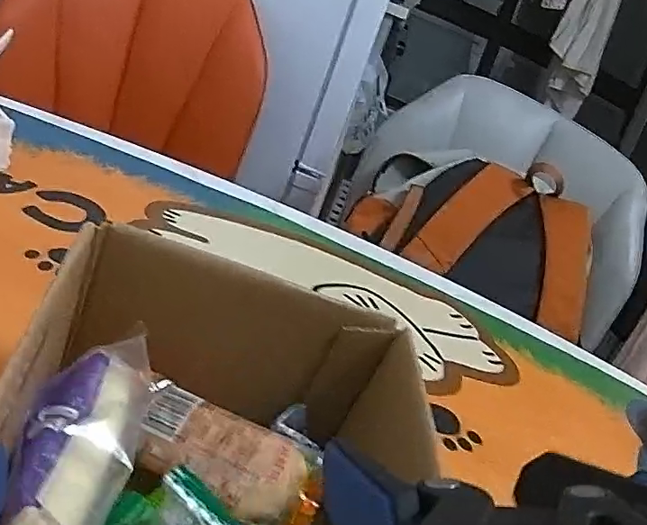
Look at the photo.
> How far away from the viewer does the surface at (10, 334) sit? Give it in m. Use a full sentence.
In this image, the depth of the surface at (10, 334) is roughly 0.348 m.
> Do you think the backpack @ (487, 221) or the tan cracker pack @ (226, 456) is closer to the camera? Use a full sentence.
Of the backpack @ (487, 221) and the tan cracker pack @ (226, 456), the shallower in depth is the tan cracker pack.
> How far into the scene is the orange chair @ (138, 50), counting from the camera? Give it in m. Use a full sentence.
The range from the camera to the orange chair @ (138, 50) is 1.065 m.
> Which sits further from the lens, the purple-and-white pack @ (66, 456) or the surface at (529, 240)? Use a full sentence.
Of the surface at (529, 240) and the purple-and-white pack @ (66, 456), the one sitting further away is the surface at (529, 240).
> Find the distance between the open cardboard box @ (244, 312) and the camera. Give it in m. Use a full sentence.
Along the camera's viewing axis, the open cardboard box @ (244, 312) is 0.303 m out.
